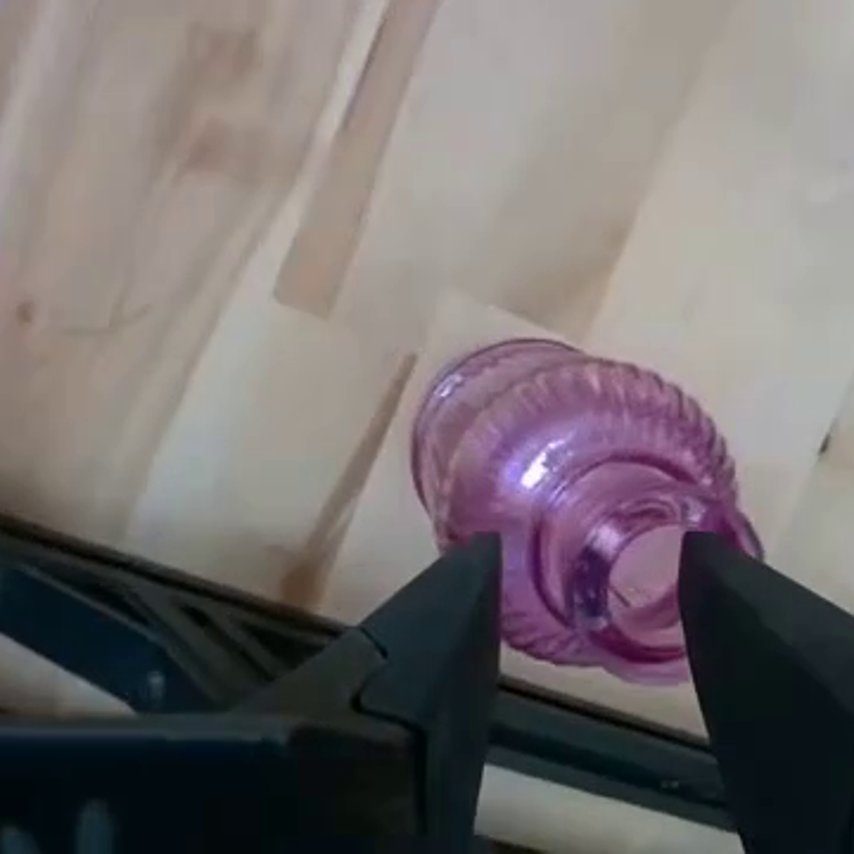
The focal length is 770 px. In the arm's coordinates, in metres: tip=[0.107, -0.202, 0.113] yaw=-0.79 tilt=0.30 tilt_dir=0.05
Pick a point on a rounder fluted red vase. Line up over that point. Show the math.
Rounder fluted red vase: pixel (570, 461)
Where the gripper would land: (585, 550)
Gap right in the picture ~ 0.002 m
Gap up in the picture ~ 0.011 m
Picture right, in the arm's axes = (cos(yaw), sin(yaw)) = (cos(-0.79), sin(-0.79)) = (0.704, -0.710)
Picture up, in the arm's axes = (-sin(yaw), cos(yaw)) = (0.710, 0.704)
Move = gap right * picture right + gap up * picture up = 0.002 * (0.704, -0.710) + 0.011 * (0.710, 0.704) = (0.009, 0.006) m
Target = tip + move = (0.107, -0.202) + (0.009, 0.006) = (0.116, -0.196) m
Length of the move = sqrt(0.009**2 + 0.006**2) = 0.011 m
Lined up already (within 0.02 m)? 0.011 < 0.02, so yes
